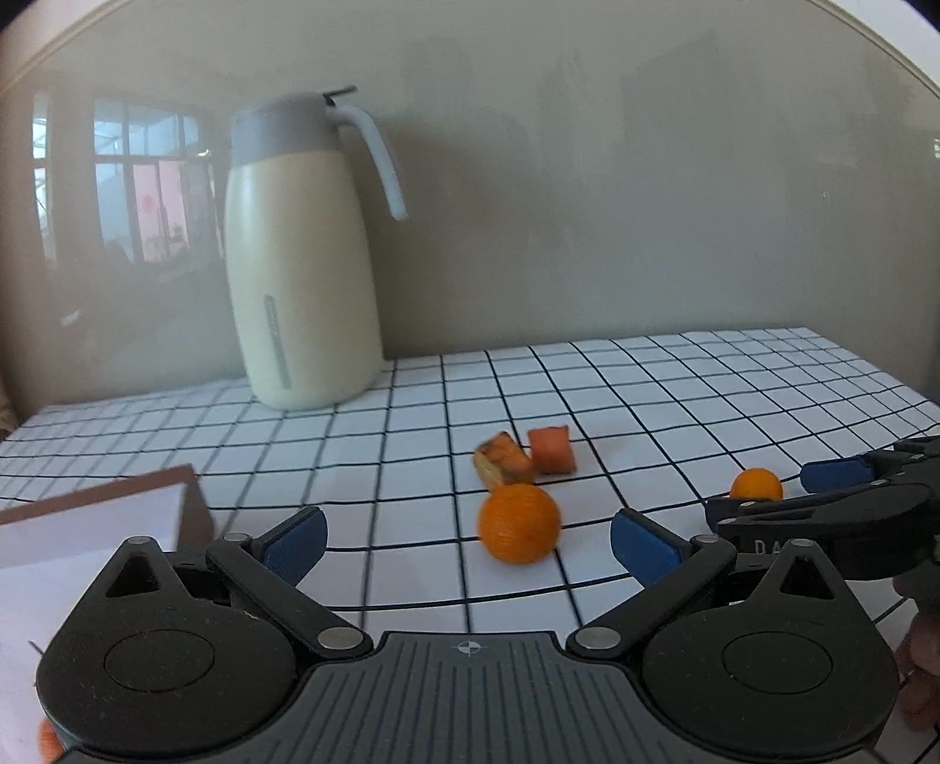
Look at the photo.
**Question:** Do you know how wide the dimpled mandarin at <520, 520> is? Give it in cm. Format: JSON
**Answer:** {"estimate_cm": 3.9}

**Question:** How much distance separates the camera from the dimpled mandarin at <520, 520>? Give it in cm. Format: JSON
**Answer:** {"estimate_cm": 19.4}

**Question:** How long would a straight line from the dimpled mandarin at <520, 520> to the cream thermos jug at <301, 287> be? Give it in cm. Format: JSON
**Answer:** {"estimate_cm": 25.0}

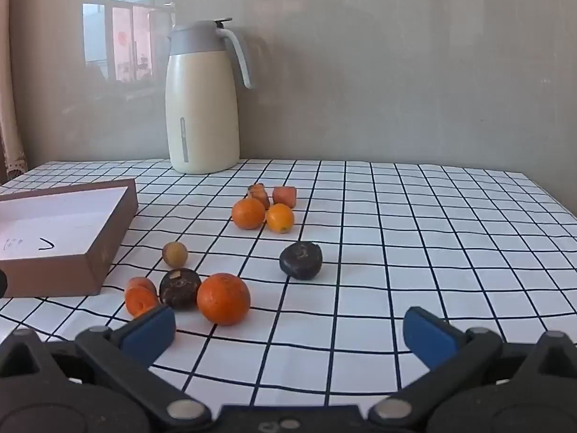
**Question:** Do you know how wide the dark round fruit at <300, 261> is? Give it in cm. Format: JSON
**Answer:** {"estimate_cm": 4.1}

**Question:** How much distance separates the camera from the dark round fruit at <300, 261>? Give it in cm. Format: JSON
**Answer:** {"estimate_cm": 32.6}

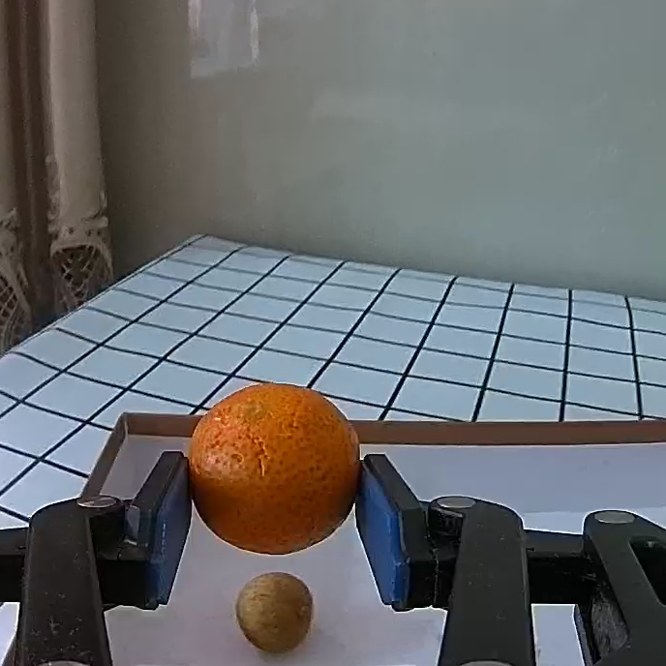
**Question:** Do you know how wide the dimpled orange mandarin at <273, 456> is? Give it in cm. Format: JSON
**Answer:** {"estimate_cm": 3.5}

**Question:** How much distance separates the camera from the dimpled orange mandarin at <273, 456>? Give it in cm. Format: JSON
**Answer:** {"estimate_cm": 14.1}

